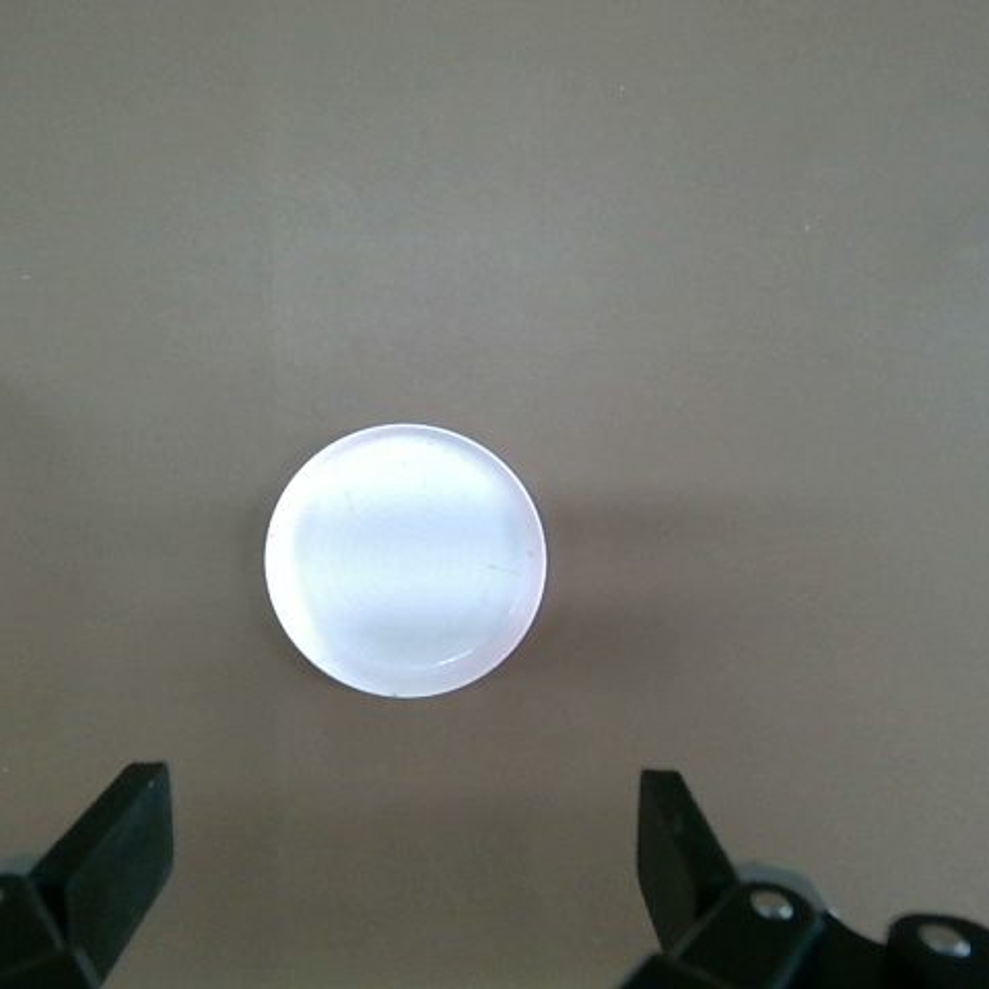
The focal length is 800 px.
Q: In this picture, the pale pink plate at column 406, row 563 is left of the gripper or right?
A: left
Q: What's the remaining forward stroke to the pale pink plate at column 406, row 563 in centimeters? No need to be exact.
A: roughly 38cm
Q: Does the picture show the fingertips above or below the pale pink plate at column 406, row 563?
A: below
